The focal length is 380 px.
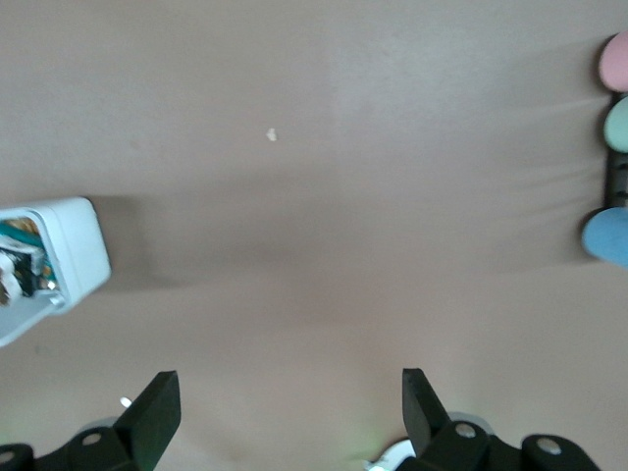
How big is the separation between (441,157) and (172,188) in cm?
40.9

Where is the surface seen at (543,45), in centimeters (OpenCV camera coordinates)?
(30.4, -25.7, 50.4)

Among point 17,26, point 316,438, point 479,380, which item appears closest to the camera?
point 17,26

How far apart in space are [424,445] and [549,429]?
749 millimetres

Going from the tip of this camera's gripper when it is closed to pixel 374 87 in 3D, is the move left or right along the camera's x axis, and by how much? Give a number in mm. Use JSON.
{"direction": "right", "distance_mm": 92}

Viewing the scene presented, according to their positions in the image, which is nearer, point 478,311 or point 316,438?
point 478,311

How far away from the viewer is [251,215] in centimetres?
59.4

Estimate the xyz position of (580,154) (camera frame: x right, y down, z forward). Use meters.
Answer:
(0.381, -0.119, 0.543)

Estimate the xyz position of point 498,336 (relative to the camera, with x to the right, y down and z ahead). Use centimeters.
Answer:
(30.8, 16.7, 63.6)

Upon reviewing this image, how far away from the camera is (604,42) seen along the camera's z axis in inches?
19.71

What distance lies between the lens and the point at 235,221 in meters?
0.60

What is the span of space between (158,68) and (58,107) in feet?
0.55

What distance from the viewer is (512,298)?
615 mm

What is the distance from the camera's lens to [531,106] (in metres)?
0.53

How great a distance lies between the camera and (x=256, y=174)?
1.883 feet

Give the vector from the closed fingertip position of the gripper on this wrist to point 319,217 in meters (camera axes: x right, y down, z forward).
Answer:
(0.015, -0.090, 0.426)

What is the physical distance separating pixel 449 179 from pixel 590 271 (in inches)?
10.84

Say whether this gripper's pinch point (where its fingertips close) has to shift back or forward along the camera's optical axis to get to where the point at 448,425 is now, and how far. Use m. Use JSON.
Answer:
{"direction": "back", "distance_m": 0.056}

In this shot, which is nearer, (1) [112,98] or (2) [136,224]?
(1) [112,98]

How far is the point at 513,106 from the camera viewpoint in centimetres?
52.9

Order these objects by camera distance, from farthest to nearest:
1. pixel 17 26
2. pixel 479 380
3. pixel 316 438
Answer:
pixel 316 438, pixel 479 380, pixel 17 26

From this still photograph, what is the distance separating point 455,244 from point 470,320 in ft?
0.45

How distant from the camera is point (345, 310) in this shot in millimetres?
636

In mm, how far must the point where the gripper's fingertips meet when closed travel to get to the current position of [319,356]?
523

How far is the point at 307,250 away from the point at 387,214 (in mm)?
137

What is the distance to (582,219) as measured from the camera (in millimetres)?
571
